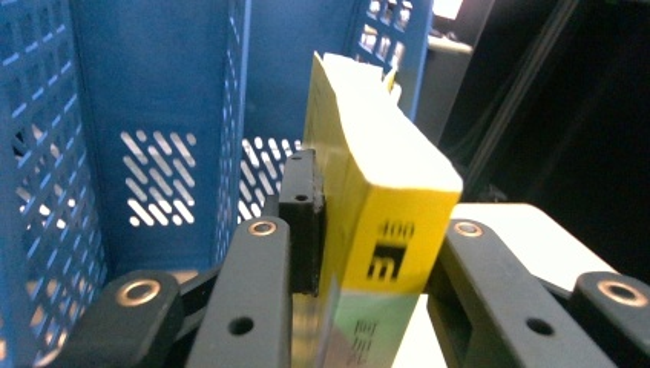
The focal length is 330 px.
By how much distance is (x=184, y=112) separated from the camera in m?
0.227

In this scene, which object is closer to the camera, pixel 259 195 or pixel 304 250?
pixel 304 250

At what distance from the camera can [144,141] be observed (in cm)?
23.1

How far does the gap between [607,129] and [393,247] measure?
1.514 m

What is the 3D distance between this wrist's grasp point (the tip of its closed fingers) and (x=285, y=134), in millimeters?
162

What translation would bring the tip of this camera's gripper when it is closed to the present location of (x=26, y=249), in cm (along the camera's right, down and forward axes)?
(-13.5, 2.5, 2.7)

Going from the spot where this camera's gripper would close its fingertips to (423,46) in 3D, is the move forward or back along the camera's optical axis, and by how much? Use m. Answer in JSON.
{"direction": "forward", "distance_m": 0.042}

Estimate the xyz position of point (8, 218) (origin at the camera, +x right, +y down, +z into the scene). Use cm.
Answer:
(-11.7, 1.3, 12.2)

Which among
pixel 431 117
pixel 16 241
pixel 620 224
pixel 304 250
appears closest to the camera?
pixel 304 250

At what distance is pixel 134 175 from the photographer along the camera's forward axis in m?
0.243

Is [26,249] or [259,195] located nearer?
[26,249]

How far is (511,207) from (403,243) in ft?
1.871

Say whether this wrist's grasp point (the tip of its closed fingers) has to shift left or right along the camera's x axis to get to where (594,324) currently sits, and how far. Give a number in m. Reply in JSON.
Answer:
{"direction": "right", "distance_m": 0.037}

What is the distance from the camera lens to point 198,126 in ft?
0.770

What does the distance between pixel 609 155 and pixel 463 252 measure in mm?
1504

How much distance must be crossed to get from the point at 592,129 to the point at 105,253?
60.49 inches

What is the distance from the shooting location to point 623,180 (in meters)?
1.155

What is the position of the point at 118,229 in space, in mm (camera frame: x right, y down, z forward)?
(-165, 36, 264)

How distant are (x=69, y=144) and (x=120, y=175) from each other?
65 millimetres

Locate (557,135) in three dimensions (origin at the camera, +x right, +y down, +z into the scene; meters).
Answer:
(0.937, -0.196, 1.332)

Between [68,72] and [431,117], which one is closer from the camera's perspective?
[68,72]

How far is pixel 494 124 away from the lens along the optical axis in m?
1.468

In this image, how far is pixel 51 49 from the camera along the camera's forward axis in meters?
0.152

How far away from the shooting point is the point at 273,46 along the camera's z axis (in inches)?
8.75

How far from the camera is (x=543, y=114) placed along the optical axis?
4.476 ft

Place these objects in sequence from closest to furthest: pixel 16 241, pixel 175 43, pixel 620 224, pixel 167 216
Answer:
pixel 16 241, pixel 175 43, pixel 167 216, pixel 620 224

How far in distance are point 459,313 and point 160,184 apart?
0.240m
